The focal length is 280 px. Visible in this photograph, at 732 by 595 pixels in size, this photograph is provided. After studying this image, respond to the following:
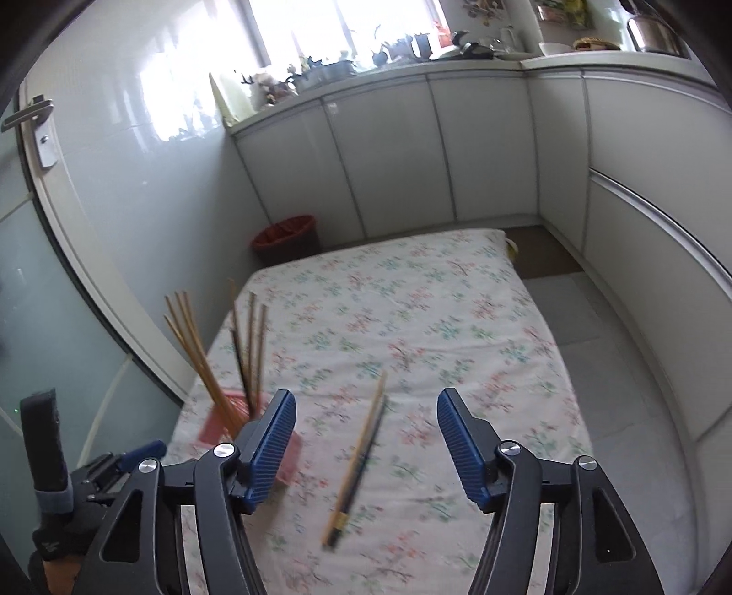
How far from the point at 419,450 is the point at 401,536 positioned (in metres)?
0.099

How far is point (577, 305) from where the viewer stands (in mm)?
724

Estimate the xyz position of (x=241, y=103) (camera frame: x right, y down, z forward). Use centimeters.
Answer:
(-56.4, -97.9, 88.3)

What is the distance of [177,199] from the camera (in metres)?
0.622

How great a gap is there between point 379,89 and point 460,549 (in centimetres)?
119.4

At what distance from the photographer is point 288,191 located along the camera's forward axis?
105.6cm

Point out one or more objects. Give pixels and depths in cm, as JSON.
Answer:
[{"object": "basket", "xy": [219, 425], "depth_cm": 27.7}, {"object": "red bin", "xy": [286, 238], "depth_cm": 90.2}]

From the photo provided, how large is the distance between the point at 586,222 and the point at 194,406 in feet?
3.803

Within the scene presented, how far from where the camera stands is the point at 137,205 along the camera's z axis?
0.477 m

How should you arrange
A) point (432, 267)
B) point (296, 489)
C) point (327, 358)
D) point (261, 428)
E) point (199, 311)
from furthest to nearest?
point (199, 311)
point (432, 267)
point (327, 358)
point (296, 489)
point (261, 428)

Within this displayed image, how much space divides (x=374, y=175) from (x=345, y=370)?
88.3 cm

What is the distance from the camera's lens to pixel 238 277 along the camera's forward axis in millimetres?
906

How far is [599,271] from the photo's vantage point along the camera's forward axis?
67.1 centimetres

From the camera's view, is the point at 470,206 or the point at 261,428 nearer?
the point at 261,428

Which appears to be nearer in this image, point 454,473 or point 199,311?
point 454,473

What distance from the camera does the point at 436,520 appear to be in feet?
0.719

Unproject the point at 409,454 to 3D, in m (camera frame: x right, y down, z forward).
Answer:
(0.046, 0.146, 0.284)

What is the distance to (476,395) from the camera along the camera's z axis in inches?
12.29
